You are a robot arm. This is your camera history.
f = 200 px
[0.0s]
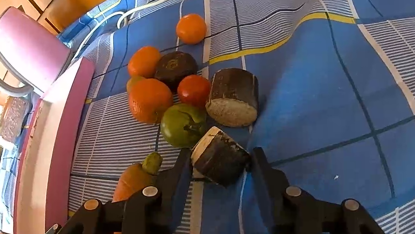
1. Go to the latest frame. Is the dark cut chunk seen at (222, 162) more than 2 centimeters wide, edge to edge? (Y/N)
Y
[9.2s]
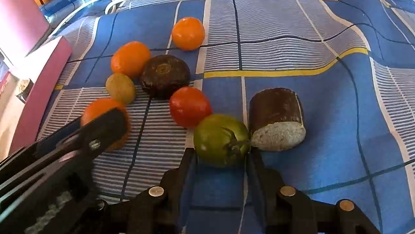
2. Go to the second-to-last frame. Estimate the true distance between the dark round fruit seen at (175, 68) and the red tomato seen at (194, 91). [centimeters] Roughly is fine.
About 4 centimeters.
